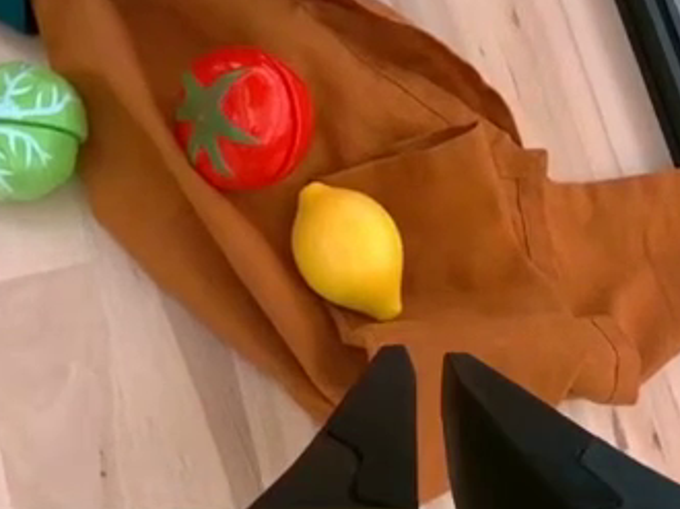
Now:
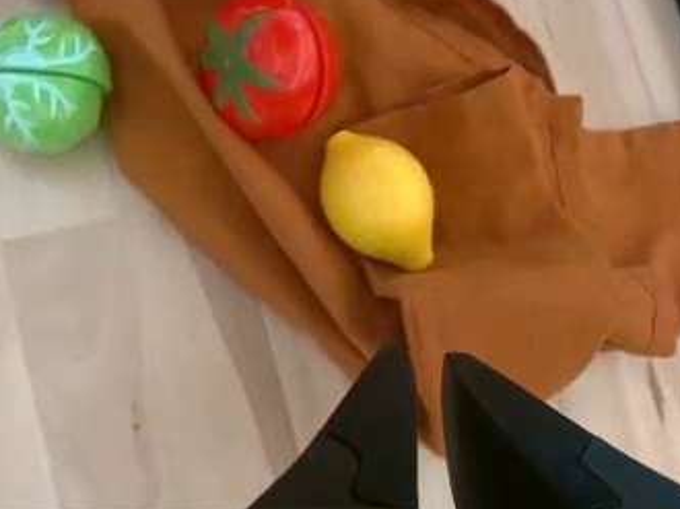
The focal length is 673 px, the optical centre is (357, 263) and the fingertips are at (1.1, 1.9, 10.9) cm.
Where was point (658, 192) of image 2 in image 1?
[620, 244]
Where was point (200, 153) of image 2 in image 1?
[174, 202]
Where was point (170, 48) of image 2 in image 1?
[146, 100]
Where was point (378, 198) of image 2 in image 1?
[348, 248]
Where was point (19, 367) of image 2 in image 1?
out of view
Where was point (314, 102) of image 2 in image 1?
[286, 155]
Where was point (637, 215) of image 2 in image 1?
[600, 265]
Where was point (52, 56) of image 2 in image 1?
[29, 107]
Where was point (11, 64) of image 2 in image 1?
out of view
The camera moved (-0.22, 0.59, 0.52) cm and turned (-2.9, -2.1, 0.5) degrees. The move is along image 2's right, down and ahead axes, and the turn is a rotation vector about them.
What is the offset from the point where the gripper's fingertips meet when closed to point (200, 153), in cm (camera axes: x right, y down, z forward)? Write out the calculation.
Same point in image 1: (174, 202)
Lens distortion: small
With the camera's turn undone = (174, 202) rotated by (2.9, 2.1, -0.5) degrees = (199, 170)
Disparity in y = 170 - 153 = 17 px
Pixels from centre = 170 - 263 = -93 px
Depth = (focal length × move down - pixels from centre × move ahead) / disparity = (673 × 0.59 - (-93) × 0.52) / 17 = (397.07 - (-48.36)) / 17 = 445.43 / 17 = 26.2 cm
Right of the camera = (x - centre x) × depth / focal length = (200 - 357) × 26.2 / 673 = -6.1 cm
Down from the camera = (y - centre y) × depth / focal length = (153 - 263) × 26.2 / 673 = -4.3 cm
Offset = (right, down, depth) - fingertips = (-6.1, -4.3, 26.2) - (1.1, 1.9, 10.9) = (-7.2, -6.2, 15.3) cm
Would closing now pinch that exact spot? no
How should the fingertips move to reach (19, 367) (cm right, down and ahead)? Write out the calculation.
Same point in image 1: out of view, so can't triangulate
Estimated depth ≈ 25.8 cm
Right of the camera = (x - centre x) × depth / focal length = (19 - 357) × 25.8 / 673 = -13.0 cm
Down from the camera = (y - centre y) × depth / focal length = (367 - 263) × 25.8 / 673 = 4.0 cm
Offset = (right, down, depth) - fingertips = (-13.0, 4.0, 25.8) - (1.1, 1.9, 10.9) = (-14.1, 2.1, 14.9) cm
Would closing now pinch that exact spot? no
